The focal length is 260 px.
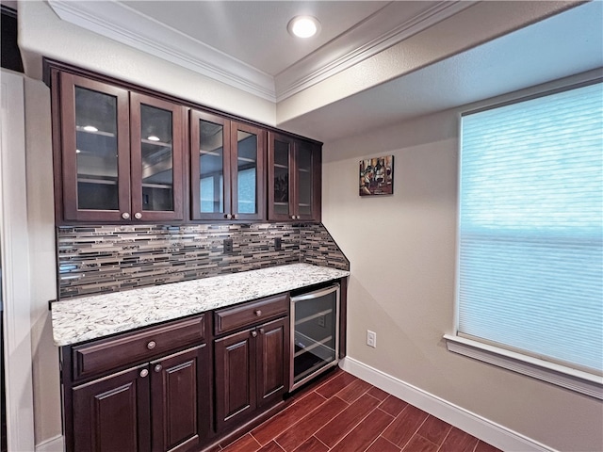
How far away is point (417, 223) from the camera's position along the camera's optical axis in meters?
2.00

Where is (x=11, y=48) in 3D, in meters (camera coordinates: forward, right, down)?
(1.41, -1.57, -0.96)

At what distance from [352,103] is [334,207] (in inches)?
42.0

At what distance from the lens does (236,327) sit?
1668 mm

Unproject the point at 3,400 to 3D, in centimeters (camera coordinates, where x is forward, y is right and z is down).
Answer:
(145, -166, 97)

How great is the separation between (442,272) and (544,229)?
63 centimetres

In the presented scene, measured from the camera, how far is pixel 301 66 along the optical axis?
71.6 inches

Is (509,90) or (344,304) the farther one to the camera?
(344,304)

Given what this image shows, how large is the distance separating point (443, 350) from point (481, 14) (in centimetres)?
199

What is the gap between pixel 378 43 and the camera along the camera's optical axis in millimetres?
1462

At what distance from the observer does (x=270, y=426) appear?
5.90 feet

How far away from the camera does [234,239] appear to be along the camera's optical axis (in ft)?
7.64

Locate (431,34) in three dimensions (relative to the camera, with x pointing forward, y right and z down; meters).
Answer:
(1.28, 0.64, -0.95)

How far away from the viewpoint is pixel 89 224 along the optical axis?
56.7 inches

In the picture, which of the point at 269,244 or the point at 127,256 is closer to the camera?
the point at 127,256

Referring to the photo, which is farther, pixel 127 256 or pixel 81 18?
pixel 127 256

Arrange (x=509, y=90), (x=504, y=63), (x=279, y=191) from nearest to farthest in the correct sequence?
(x=504, y=63) → (x=509, y=90) → (x=279, y=191)

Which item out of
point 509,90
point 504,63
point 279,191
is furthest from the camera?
point 279,191

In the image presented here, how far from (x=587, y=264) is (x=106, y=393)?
251 cm

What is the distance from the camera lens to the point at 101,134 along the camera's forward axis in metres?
1.44

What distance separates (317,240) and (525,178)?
173 centimetres

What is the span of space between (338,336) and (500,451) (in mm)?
1268

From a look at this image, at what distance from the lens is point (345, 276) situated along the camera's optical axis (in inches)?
94.6
